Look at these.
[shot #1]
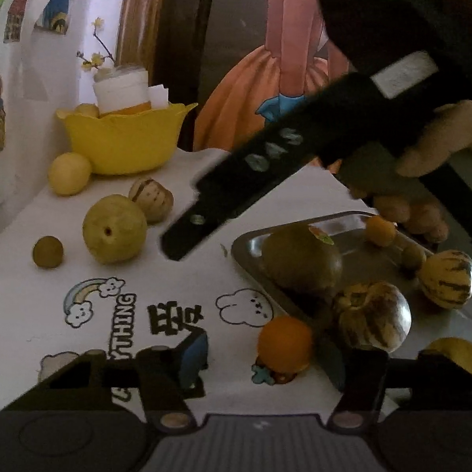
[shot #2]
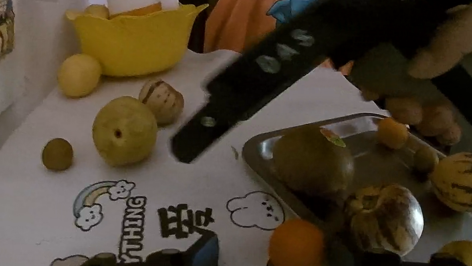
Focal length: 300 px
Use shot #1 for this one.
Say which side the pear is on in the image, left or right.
left
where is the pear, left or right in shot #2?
left
